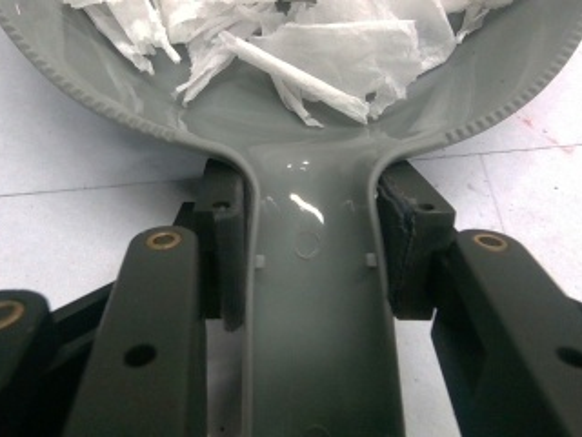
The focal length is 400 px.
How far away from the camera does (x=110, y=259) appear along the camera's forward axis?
4.13 inches

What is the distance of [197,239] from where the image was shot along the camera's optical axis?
77mm

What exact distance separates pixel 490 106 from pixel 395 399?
70 mm

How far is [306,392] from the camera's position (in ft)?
0.250

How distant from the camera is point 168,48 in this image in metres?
0.109

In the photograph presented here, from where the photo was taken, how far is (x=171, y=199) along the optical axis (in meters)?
0.112

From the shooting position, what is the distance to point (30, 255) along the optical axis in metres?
0.102

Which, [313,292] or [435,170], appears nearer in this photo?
[313,292]

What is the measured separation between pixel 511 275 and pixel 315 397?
42 mm

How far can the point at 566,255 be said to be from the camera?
12.3cm

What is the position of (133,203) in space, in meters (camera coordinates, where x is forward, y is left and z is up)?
(0.110, 0.045, 0.004)

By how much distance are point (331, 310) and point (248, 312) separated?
0.057ft

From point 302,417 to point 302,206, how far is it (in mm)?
45

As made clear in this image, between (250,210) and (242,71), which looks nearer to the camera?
(250,210)

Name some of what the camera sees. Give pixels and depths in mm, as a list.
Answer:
- scraps (302, 46): 109 mm
- grey handle (315, 308): 83 mm

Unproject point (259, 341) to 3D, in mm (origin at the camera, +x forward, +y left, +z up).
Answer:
(80, 7, -25)

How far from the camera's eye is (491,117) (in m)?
0.093
